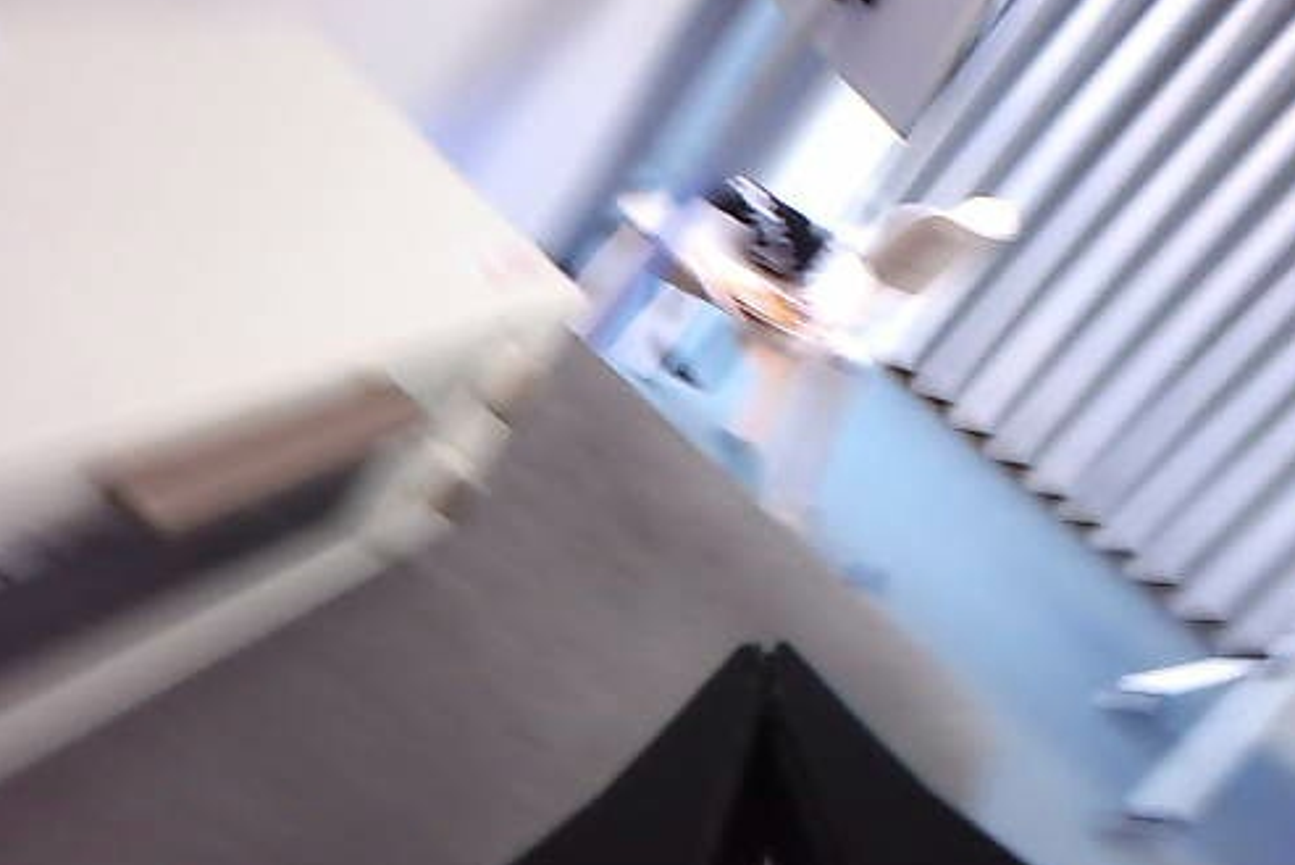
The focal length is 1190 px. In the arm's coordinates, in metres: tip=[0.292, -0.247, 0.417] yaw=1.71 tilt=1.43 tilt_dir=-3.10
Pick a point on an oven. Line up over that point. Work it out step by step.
Oven: at (137, 285)
Spot straight below the gripper: below the image
Error right in the image ≈ -0.141 m
Error up in the image ≈ 0.292 m
Image right, in the arm's axes = (cos(yaw), sin(yaw)) = (cos(1.71), sin(1.71)) = (-0.139, 0.990)
Image up, in the arm's axes = (-sin(yaw), cos(yaw)) = (-0.990, -0.139)
Move = error right · image right + error up · image up = -0.141 · (-0.139, 0.990) + 0.292 · (-0.990, -0.139) = (-0.269, -0.180) m
Goal = tip + move = (0.292, -0.247) + (-0.269, -0.180) = (0.023, -0.427) m
Distance to move = √((-0.269)² + (-0.180)²) = 0.324 m
Lined up before the move (within 0.02 m)? 0.324 ≥ 0.02, so no
